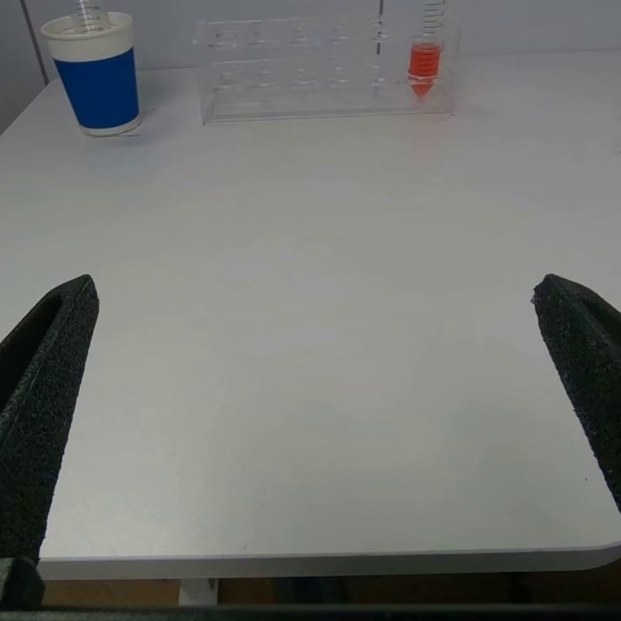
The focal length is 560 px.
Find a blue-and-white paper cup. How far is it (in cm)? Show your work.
Pixel: (93, 54)
Edge pixels: (61, 78), (135, 71)
Span in the image = √((135 - 61)² + (78 - 71)²) = 74 px
True span ≈ 6.7 cm
Depth = focal length · true span / span in the image = 560 · 6.7 / 74 = 50.7 cm
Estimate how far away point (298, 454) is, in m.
0.251
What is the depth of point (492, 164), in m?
0.446
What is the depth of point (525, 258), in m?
0.351
